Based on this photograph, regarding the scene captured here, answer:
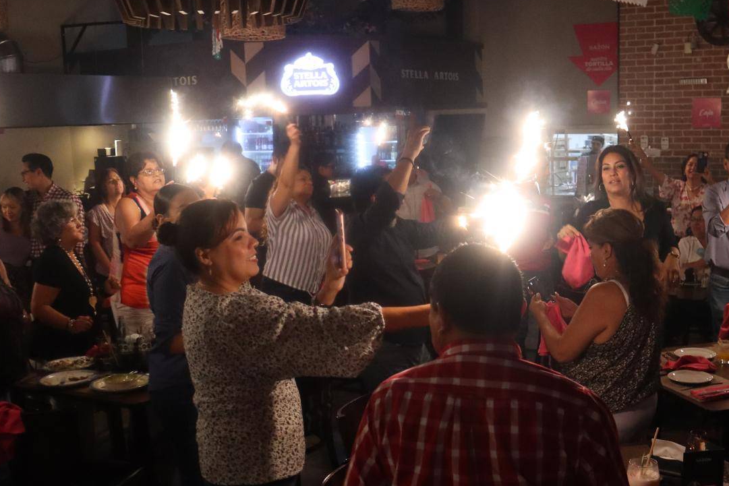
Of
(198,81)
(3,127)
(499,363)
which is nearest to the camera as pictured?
(499,363)

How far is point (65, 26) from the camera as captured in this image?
40.9ft

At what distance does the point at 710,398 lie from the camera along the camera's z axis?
12.5 feet

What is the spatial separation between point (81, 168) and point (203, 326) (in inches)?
443

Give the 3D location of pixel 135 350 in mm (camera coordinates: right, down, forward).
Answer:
(-1283, 614, 4768)

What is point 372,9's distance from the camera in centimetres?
1265

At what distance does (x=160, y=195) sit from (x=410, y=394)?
3244 mm

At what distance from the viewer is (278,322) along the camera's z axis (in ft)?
8.22

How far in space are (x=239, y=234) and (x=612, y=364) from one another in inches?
70.2

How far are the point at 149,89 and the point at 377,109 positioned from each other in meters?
3.45

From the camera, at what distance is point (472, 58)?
13000 mm

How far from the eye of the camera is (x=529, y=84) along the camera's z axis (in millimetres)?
12769

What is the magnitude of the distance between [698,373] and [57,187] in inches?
242

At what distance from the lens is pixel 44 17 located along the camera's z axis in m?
12.5

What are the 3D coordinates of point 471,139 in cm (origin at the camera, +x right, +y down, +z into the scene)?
(171, -162, 1329)

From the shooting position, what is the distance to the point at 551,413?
1.72m

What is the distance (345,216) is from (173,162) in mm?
6191

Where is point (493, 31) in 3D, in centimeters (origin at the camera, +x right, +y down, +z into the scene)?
(202, -325, 1304)

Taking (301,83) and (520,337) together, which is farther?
(301,83)

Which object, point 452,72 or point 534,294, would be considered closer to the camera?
point 534,294

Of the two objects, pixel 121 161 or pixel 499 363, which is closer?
pixel 499 363

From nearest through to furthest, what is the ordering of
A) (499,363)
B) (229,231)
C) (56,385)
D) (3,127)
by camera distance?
(499,363) < (229,231) < (56,385) < (3,127)

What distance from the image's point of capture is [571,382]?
1.77 meters
